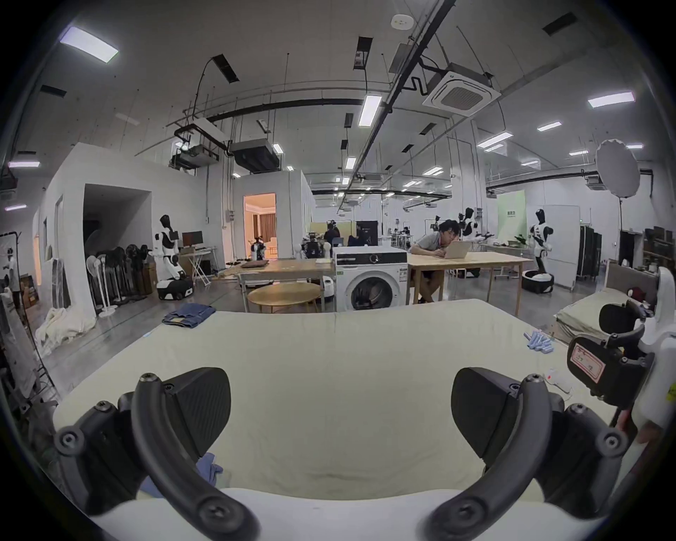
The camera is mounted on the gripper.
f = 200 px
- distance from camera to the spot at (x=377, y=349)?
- 72.3 cm.
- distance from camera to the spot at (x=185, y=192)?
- 429.3 cm.
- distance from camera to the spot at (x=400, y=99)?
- 441.9 cm.
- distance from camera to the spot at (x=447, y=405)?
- 40.1 cm.
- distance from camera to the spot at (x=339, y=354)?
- 70.0 cm.
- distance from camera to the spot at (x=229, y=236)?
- 571.4 cm.
